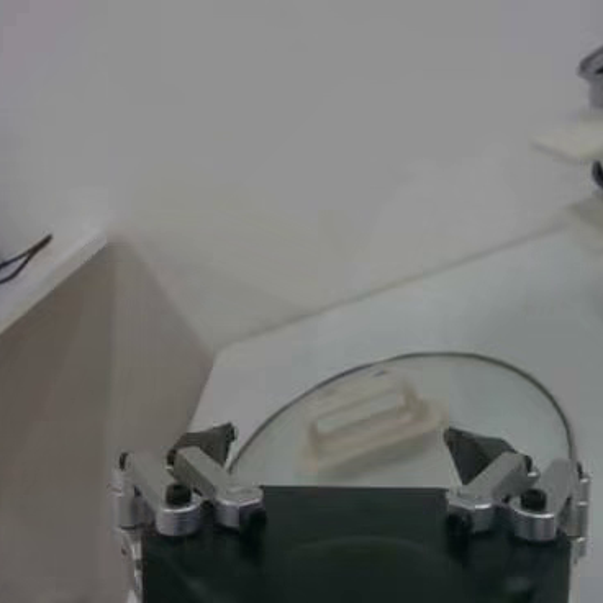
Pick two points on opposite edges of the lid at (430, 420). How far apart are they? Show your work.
Physical size ≈ 25.5 cm
Edges: (269, 420), (562, 420)
Size in pixels = 562 − 269 = 293 px
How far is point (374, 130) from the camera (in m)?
0.619
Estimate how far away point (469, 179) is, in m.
0.640
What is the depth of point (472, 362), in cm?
48.0
